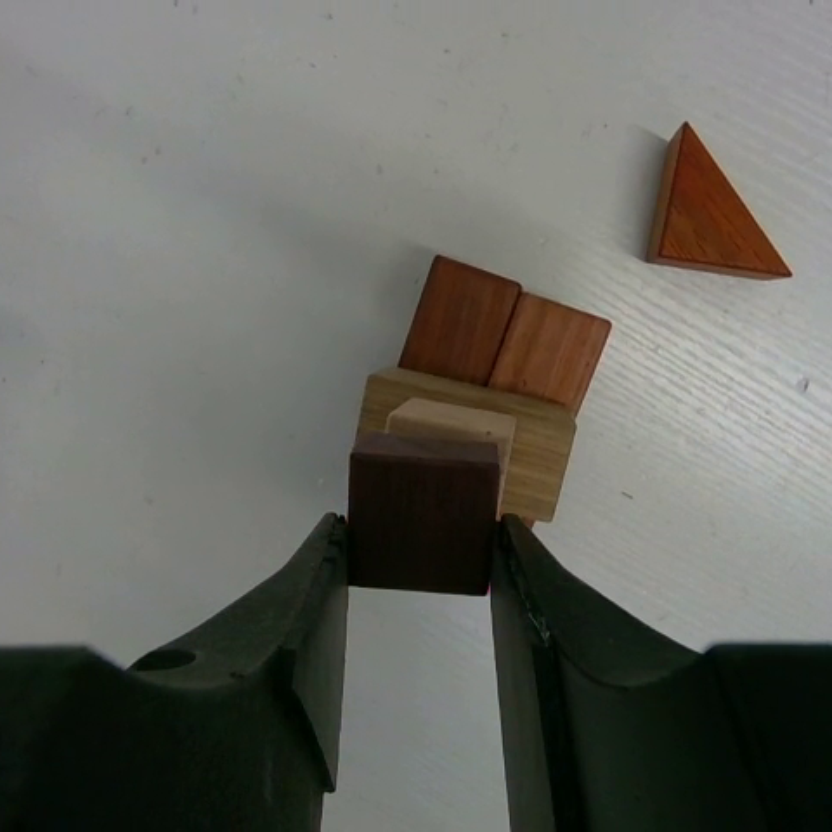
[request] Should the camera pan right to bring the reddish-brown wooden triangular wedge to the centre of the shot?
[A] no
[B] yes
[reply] B
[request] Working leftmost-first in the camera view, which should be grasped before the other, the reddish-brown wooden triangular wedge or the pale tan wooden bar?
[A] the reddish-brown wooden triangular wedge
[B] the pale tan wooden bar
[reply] B
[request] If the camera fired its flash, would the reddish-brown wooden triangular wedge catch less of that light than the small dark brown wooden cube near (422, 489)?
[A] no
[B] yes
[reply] B
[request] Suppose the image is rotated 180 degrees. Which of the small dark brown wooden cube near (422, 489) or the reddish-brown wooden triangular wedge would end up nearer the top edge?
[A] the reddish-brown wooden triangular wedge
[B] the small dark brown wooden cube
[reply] B
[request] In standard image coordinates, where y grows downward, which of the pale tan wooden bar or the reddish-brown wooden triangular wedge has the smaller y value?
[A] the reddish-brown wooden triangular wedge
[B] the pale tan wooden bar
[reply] A
